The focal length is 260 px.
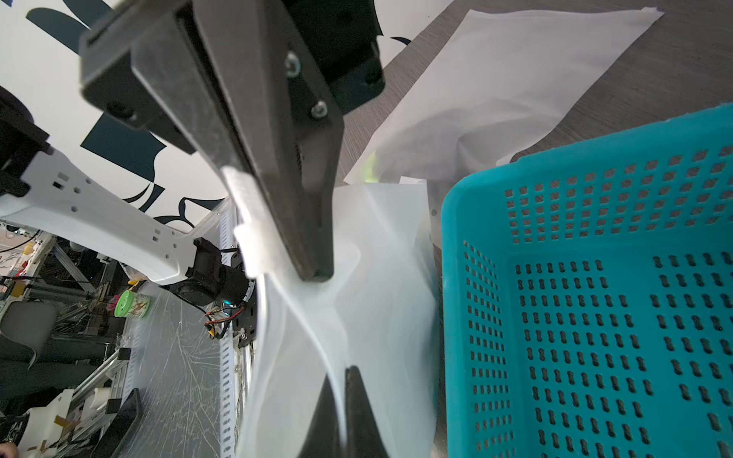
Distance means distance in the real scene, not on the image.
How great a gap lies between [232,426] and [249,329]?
13.7 centimetres

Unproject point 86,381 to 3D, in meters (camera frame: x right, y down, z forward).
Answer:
(-0.726, 0.383, 0.697)

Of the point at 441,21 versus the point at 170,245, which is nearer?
the point at 170,245

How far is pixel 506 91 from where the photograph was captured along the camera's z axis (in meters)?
0.35

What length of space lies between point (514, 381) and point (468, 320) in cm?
9.4

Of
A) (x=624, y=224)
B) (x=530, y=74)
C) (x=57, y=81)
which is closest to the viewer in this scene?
(x=624, y=224)

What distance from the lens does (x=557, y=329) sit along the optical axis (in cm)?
23.4

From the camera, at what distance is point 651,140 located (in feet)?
0.54

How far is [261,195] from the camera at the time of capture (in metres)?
0.07

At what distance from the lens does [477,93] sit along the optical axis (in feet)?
1.23

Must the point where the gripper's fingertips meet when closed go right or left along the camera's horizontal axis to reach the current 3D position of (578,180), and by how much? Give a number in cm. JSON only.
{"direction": "right", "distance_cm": 16.8}

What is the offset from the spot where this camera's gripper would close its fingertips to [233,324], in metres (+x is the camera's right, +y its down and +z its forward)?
(-0.224, 0.111, 0.384)

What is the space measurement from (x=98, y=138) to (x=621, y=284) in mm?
830

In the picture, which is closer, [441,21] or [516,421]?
[516,421]

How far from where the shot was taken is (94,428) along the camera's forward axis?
23.06 inches

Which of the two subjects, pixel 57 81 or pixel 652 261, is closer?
pixel 652 261

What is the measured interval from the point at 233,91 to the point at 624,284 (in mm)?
317

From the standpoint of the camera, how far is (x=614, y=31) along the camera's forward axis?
0.30 metres

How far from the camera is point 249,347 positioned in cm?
44.8

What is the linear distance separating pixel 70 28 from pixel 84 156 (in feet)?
0.74

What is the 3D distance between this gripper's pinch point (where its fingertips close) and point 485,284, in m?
0.18

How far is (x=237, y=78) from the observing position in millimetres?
70

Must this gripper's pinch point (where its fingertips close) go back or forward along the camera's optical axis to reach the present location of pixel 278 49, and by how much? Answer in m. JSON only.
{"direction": "back", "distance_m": 0.021}

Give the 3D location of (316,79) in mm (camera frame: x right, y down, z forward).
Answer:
(-14, -55, 99)

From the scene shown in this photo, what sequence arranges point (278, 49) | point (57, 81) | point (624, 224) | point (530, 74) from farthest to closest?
point (57, 81) → point (530, 74) → point (624, 224) → point (278, 49)

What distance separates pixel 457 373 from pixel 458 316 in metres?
0.04

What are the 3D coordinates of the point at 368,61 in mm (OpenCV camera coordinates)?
(7, -70, 112)
